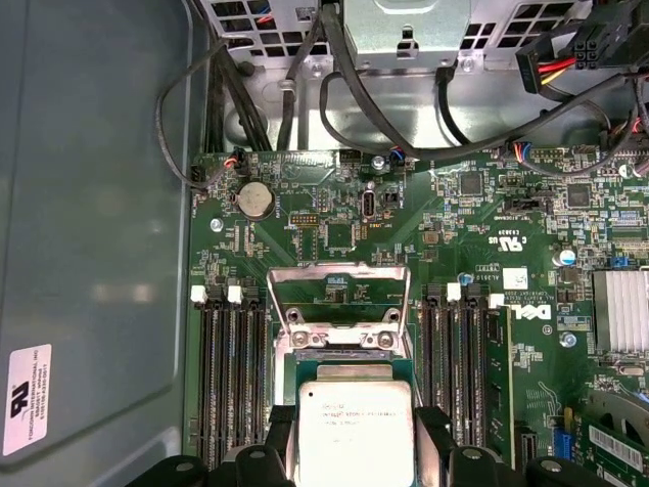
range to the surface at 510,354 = 7.3 inches
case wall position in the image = 91,202
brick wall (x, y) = brick wall not found
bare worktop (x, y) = not in this picture
